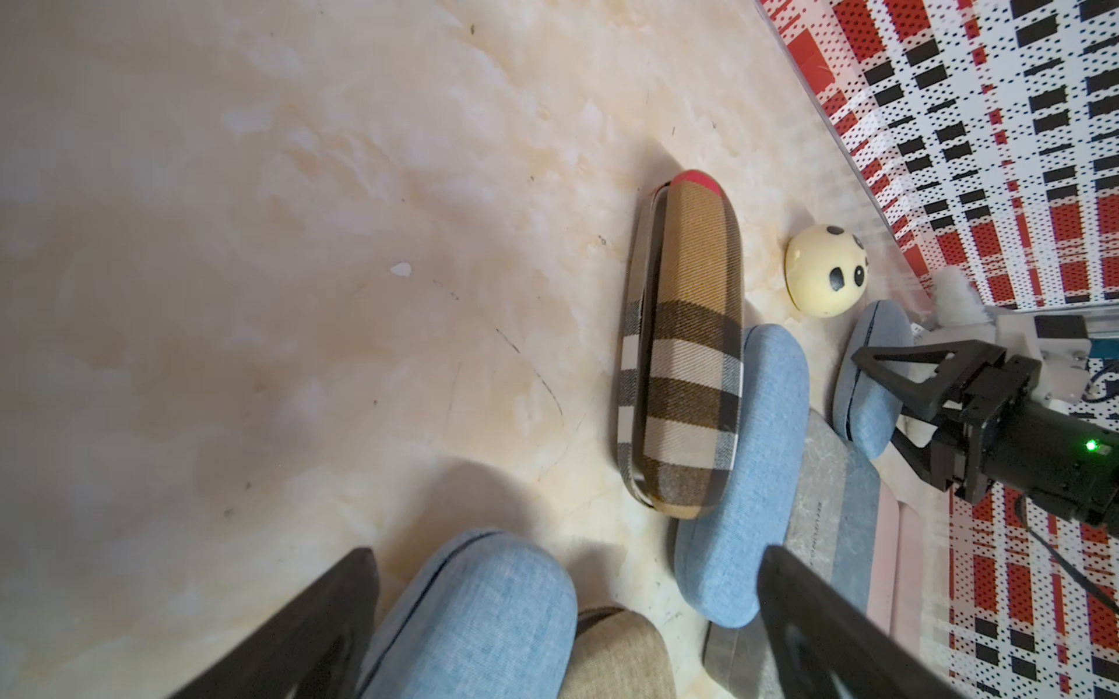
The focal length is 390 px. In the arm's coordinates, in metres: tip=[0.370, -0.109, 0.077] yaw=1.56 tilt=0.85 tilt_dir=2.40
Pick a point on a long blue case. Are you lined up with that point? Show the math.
Long blue case: at (485, 606)
Where the gripper would land if it went straight down: (481, 521)
Error right in the image ≈ -0.004 m
Error up in the image ≈ -0.019 m
Image right, in the arm's axes = (cos(yaw), sin(yaw)) = (cos(1.56), sin(1.56)) = (0.011, 1.000)
Image up, in the arm's axes = (-sin(yaw), cos(yaw)) = (-1.000, 0.011)
Move = error right × image right + error up × image up = -0.004 × (0.011, 1.000) + (-0.019) × (-1.000, 0.011) = (0.019, -0.004) m
New position = tip + move = (0.370, -0.109) + (0.019, -0.004) = (0.389, -0.113) m
Length of the move = √(0.019² + (-0.004)²) = 0.019 m
Lined up (within 0.02 m)? 0.019 < 0.02, so yes
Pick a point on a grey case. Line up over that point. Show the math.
Grey case: at (829, 484)
Where the gripper would land if it went straight down: (481, 521)
Error right in the image ≈ 0.239 m
Error up in the image ≈ -0.014 m, ignoring height (the point only appears above the landing spot because of the viewpoint)
Image right, in the arm's axes = (cos(yaw), sin(yaw)) = (cos(1.56), sin(1.56)) = (0.011, 1.000)
Image up, in the arm's axes = (-sin(yaw), cos(yaw)) = (-1.000, 0.011)
Move = error right × image right + error up × image up = 0.239 × (0.011, 1.000) + (-0.014) × (-1.000, 0.011) = (0.017, 0.239) m
New position = tip + move = (0.370, -0.109) + (0.017, 0.239) = (0.387, 0.130) m
Length of the move = √(0.017² + 0.239²) = 0.240 m
Lined up already (within 0.02 m)? 0.240 ≥ 0.02, so no
